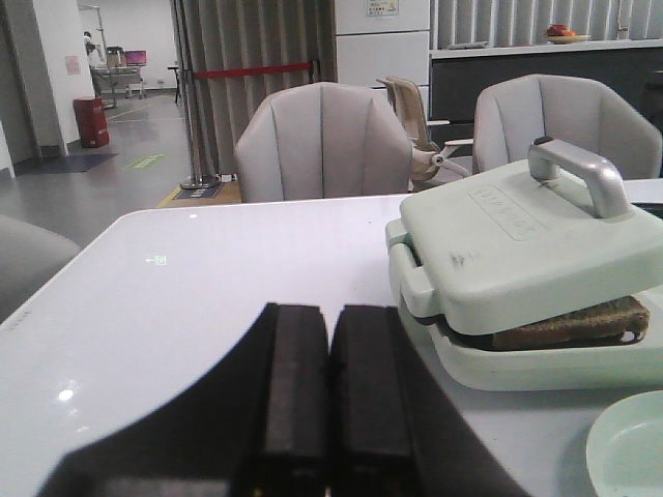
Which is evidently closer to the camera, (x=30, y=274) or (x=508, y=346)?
(x=508, y=346)

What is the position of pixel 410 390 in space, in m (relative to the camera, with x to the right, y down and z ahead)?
(0.013, 0.027, 0.084)

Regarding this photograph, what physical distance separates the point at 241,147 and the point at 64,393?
3.369 feet

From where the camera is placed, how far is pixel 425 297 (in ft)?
1.272

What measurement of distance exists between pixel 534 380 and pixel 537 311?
2.22 inches

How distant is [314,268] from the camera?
66.0cm

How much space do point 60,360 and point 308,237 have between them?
37.5 centimetres

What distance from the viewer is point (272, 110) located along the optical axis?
4.748ft

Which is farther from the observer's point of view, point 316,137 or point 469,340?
point 316,137

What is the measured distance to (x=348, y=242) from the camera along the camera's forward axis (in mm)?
741

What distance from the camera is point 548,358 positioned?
1.173ft

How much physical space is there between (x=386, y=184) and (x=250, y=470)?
1.377 meters

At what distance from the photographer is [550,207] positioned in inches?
16.74

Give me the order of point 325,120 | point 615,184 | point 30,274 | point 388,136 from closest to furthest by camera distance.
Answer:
point 615,184
point 30,274
point 388,136
point 325,120

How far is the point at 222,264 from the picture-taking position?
0.685 m

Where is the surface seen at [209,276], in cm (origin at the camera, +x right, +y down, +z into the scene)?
(-15.7, 6.6, 65.1)

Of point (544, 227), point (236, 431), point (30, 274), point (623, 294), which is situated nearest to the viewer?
point (236, 431)

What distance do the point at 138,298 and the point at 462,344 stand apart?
396 mm

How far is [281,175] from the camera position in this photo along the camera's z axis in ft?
4.877

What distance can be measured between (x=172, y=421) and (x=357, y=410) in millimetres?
27

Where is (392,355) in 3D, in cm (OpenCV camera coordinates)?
(1.1, 2.4, 9.4)

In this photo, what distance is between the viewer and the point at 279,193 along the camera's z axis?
1.483m

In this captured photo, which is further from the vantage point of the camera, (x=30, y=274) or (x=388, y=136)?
(x=388, y=136)
